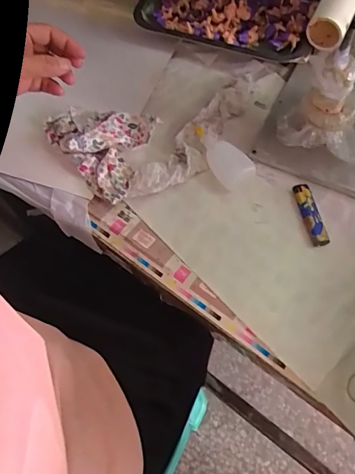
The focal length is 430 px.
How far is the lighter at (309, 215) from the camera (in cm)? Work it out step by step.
Edges: (298, 184), (322, 246)
True size: about 7.8 cm
Size in pixels = sqrt((322 - 298)^2 + (246 - 184)^2) = 66 px
Depth = focal length * true size / size in pixels = 430 * 7.8 / 66 = 50.8 cm
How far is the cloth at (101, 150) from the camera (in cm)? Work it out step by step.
Edges: (45, 123), (156, 123)
True size: about 14.1 cm
Size in pixels = 156 - 45 = 111 px
Depth = focal length * true size / size in pixels = 430 * 14.1 / 111 = 54.6 cm
